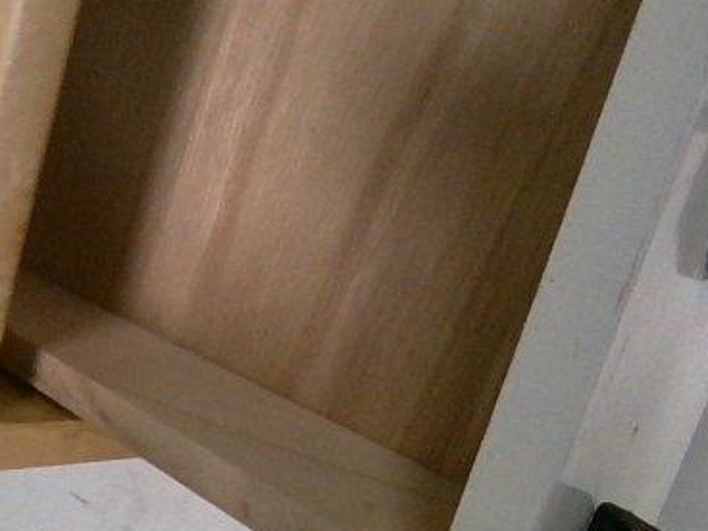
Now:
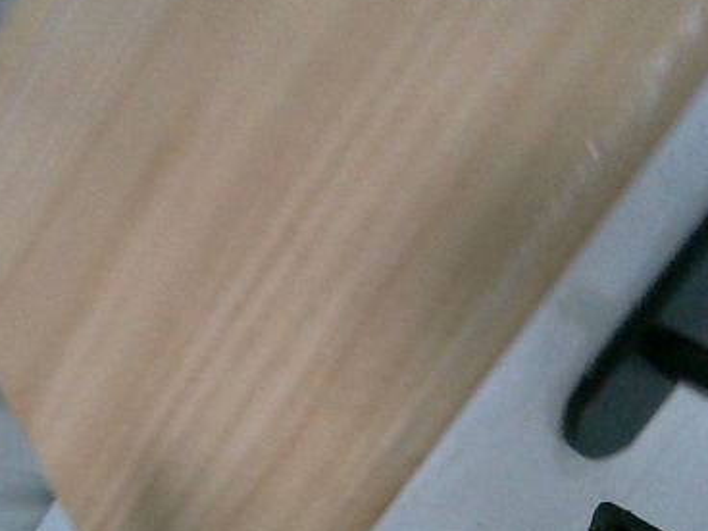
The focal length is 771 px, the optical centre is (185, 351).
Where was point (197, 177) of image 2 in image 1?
out of view
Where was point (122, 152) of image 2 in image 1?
out of view
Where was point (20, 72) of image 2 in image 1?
out of view
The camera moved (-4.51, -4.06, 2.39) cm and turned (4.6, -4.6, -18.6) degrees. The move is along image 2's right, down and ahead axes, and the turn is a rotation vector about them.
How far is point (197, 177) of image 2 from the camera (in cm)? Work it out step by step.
Same point in image 1: out of view, so can't triangulate
Depth by eye ≈ 16.9 cm
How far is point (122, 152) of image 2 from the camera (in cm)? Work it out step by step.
Same point in image 1: out of view, so can't triangulate
Depth by eye ≈ 19.7 cm
